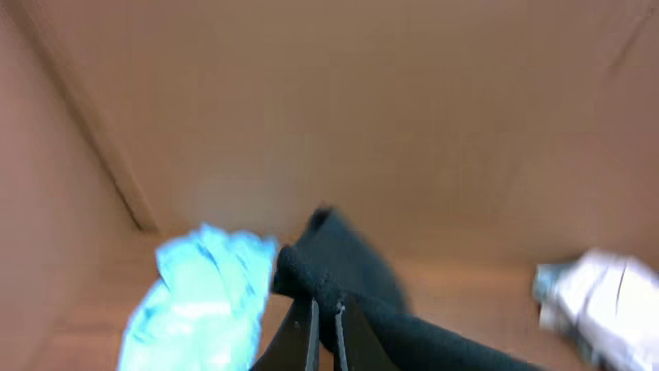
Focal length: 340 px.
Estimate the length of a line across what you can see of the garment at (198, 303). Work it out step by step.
Actual size ≈ 26.4 cm
Edge pixels: (147, 294), (260, 315)
Apparent size = √((260 - 147)² + (315 - 294)²) = 115 px
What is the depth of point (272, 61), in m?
0.55
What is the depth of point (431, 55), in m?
0.52
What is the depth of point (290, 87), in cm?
57.7
